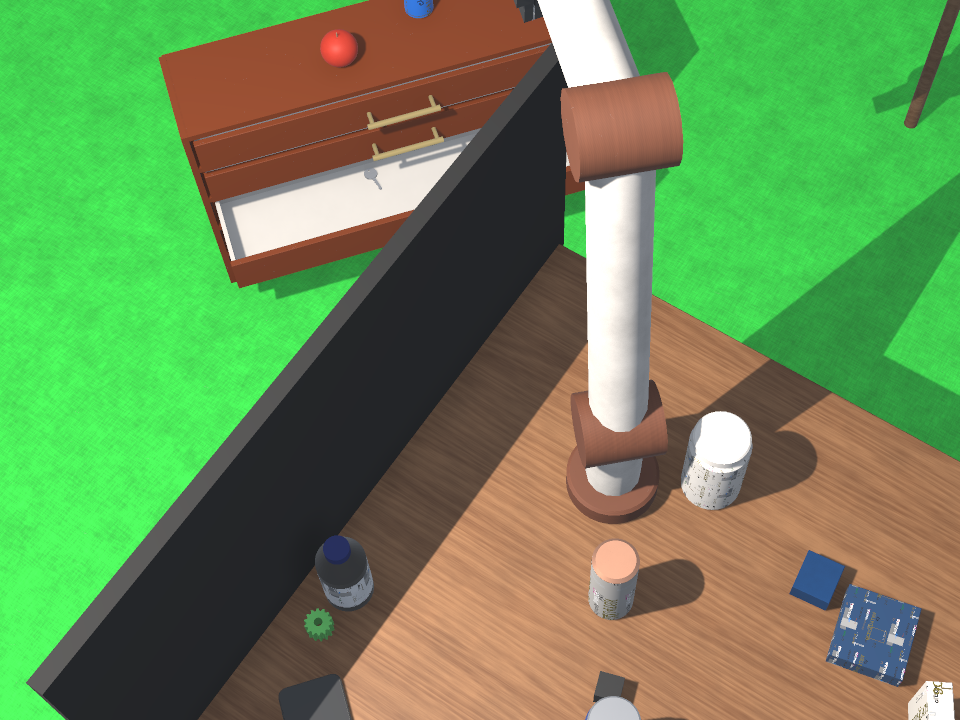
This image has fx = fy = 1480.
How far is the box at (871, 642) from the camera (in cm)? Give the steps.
True size ≈ 9.4 cm
Edge pixels: (861, 673), (886, 597)
Apparent size = √((886 − 861)² + (673 − 597)²) = 80 px
Distance from the camera = focal length × true size / apparent size = 1480 × 9.4 / 80 = 173.9 cm
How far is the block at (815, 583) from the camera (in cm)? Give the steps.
True size ≈ 5.6 cm
Edge pixels: (807, 602), (826, 558)
Apparent size = √((826 − 807)² + (602 − 558)²) = 48 px
Distance from the camera = focal length × true size / apparent size = 1480 × 5.6 / 48 = 172.7 cm
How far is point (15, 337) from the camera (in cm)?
300.2
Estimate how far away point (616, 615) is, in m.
1.726
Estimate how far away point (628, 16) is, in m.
3.343
